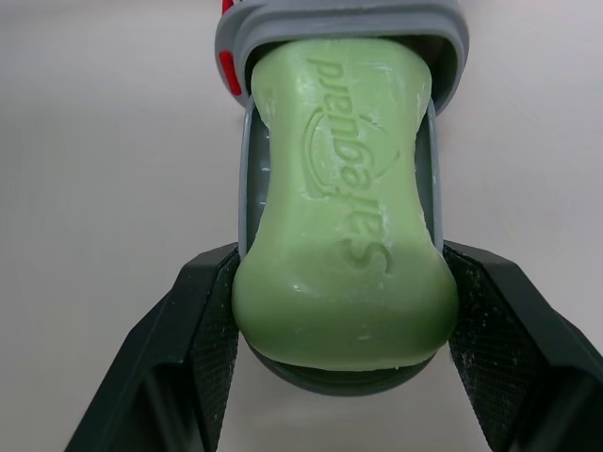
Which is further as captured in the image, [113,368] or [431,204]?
[431,204]

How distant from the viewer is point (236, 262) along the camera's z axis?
86mm

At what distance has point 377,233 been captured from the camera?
0.238 feet

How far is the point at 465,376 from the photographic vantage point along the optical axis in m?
0.080

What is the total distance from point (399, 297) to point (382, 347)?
0.034ft

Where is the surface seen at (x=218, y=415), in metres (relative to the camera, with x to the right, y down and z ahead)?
(-0.017, 0.038, 0.073)

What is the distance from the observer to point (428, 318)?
0.071 meters

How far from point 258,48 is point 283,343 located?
0.071 m

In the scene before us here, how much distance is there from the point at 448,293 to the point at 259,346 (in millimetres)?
40

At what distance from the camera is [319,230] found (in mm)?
73

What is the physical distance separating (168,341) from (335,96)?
60mm

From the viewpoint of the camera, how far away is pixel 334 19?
0.087m

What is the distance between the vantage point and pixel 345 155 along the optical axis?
78 millimetres

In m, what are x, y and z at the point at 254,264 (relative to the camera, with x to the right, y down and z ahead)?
(-0.010, 0.008, 0.075)

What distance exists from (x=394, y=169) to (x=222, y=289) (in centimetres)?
4.4

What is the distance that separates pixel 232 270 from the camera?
0.270 ft

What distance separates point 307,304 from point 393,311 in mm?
16

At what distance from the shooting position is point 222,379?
7.6cm

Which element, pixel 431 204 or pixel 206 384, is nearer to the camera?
pixel 206 384

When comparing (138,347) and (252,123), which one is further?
(252,123)

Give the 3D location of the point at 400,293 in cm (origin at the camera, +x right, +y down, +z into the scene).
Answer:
(1.9, 1.3, 7.1)
